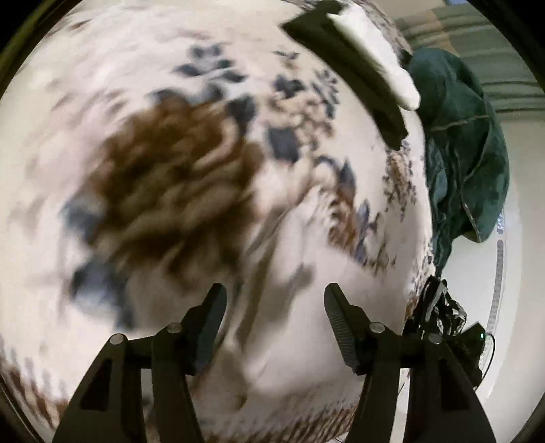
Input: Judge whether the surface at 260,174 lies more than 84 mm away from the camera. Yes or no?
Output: yes
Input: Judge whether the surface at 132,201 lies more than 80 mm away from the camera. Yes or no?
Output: yes
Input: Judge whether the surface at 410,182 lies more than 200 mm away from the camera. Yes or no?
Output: yes
